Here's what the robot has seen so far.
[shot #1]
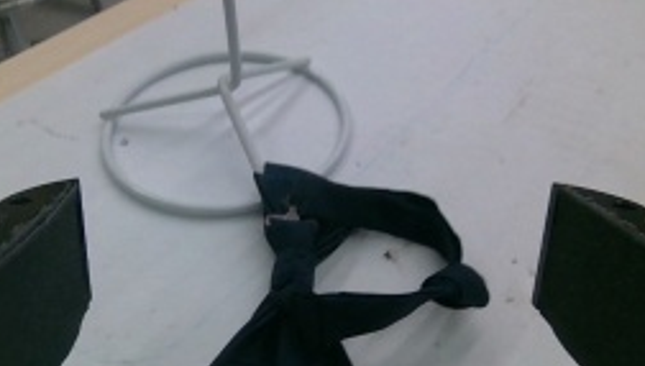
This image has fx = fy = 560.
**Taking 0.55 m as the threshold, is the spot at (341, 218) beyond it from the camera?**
No.

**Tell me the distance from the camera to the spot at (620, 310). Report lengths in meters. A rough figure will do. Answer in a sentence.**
Relative to the camera, the spot at (620, 310) sits at a depth of 0.08 m.

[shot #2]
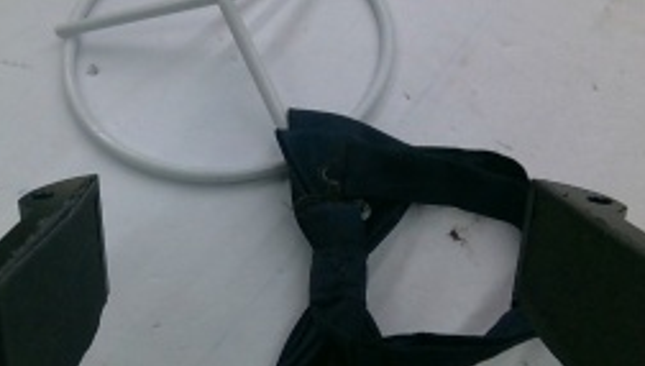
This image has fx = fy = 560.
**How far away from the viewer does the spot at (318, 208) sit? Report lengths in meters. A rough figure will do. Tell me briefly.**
The spot at (318, 208) is at a depth of 0.17 m.

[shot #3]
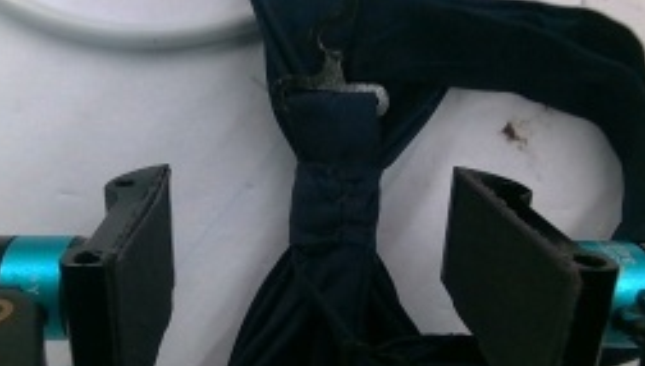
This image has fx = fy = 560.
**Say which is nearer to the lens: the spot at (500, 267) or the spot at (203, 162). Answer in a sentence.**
The nearer to the camera, of the spot at (500, 267) and the spot at (203, 162), is the spot at (500, 267).

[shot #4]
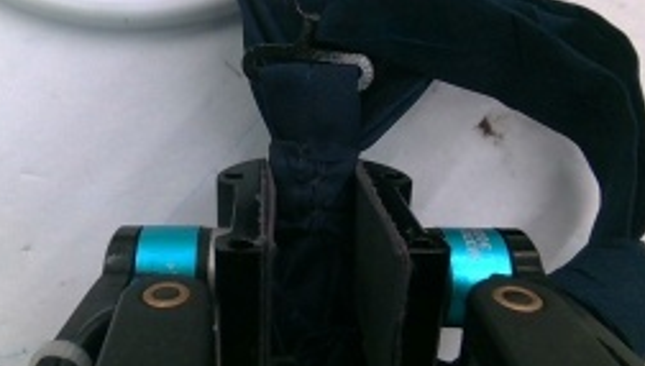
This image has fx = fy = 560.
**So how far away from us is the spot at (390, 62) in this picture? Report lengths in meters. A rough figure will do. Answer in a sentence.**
In this image, the depth of the spot at (390, 62) is roughly 0.09 m.

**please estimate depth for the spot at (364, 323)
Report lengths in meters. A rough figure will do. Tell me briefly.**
The depth of the spot at (364, 323) is 0.08 m.

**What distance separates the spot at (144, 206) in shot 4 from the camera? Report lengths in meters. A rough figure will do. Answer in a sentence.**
The spot at (144, 206) in shot 4 is at a depth of 0.12 m.

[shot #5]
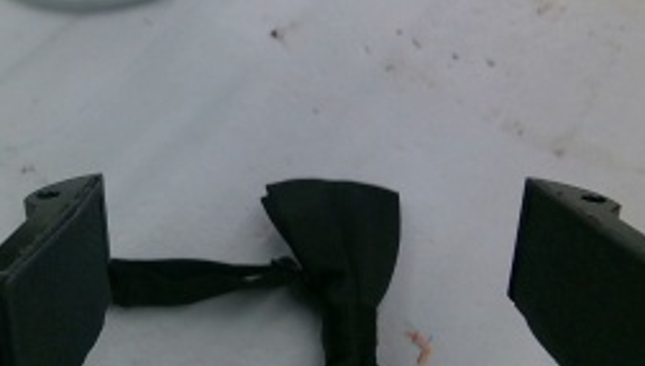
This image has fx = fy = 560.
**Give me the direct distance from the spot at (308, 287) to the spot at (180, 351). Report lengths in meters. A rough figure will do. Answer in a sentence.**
A string stretched from the spot at (308, 287) to the spot at (180, 351) would measure 0.04 m.

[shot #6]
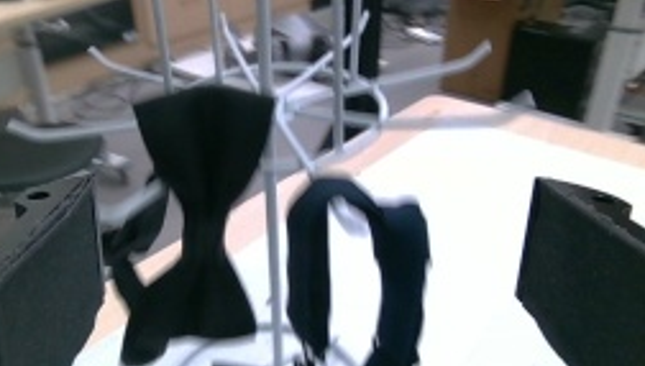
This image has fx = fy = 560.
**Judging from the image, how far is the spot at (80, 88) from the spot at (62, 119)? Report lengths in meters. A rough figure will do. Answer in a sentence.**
The spot at (80, 88) and the spot at (62, 119) sit about 0.35 m from each other.

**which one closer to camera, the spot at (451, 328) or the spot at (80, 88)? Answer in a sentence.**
Of the spot at (451, 328) and the spot at (80, 88), the one in front from the camera's view is the spot at (451, 328).

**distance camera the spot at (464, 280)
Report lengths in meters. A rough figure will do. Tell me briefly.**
The depth of the spot at (464, 280) is 0.46 m.

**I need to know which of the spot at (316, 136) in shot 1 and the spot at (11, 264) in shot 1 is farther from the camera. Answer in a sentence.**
For the spot at (316, 136) in shot 1 versus the spot at (11, 264) in shot 1, the deeper object is the spot at (316, 136) in shot 1.

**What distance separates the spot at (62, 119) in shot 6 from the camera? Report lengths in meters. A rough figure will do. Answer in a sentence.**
The spot at (62, 119) in shot 6 has a depth from the camera of 2.33 m.

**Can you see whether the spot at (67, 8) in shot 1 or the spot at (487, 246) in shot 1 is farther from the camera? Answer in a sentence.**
Seen from the camera, of the spot at (67, 8) in shot 1 and the spot at (487, 246) in shot 1 the further one is the spot at (67, 8) in shot 1.

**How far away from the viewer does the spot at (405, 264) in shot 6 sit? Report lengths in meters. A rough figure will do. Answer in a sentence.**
The spot at (405, 264) in shot 6 lies at roughly 0.20 m from the camera.

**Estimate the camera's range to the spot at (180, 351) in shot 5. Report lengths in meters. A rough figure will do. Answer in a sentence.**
The scene depth at the spot at (180, 351) in shot 5 is 0.17 m.

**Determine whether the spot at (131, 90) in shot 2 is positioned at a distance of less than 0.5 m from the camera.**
Yes.

